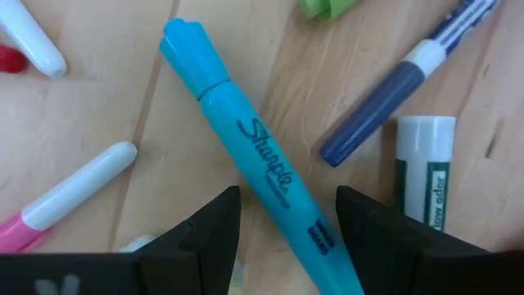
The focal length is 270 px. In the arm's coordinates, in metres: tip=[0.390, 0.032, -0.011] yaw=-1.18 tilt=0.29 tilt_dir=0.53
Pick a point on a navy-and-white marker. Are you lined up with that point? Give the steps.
Navy-and-white marker: pixel (402, 82)
Spot straight below the gripper: (288, 193)
Error right in the picture ≈ 0.039 m
Error up in the picture ≈ 0.042 m
Picture right, in the arm's axes = (cos(yaw), sin(yaw)) = (cos(-1.18), sin(-1.18)) = (0.381, -0.925)
Picture up, in the arm's axes = (-sin(yaw), cos(yaw)) = (0.925, 0.381)
Move = error right × picture right + error up × picture up = 0.039 × (0.381, -0.925) + 0.042 × (0.925, 0.381) = (0.054, -0.020) m
New position = tip + move = (0.390, 0.032) + (0.054, -0.020) = (0.444, 0.012) m
Length of the move = √(0.054² + (-0.020)²) = 0.058 m
Lined up (within 0.02 m)? 0.058 ≥ 0.02, so no
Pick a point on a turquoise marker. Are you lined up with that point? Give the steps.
Turquoise marker: pixel (262, 177)
Spot straight below the gripper: (288, 193)
Error right in the picture ≈ -0.010 m
Error up in the picture ≈ 0.010 m
Picture right, in the arm's axes = (cos(yaw), sin(yaw)) = (cos(-1.18), sin(-1.18)) = (0.381, -0.925)
Picture up, in the arm's axes = (-sin(yaw), cos(yaw)) = (0.925, 0.381)
Move = error right × picture right + error up × picture up = -0.010 × (0.381, -0.925) + 0.010 × (0.925, 0.381) = (0.005, 0.013) m
New position = tip + move = (0.390, 0.032) + (0.005, 0.013) = (0.395, 0.045) m
Length of the move = √(0.005² + 0.013²) = 0.014 m
Lined up (within 0.02 m)? 0.014 < 0.02, so yes
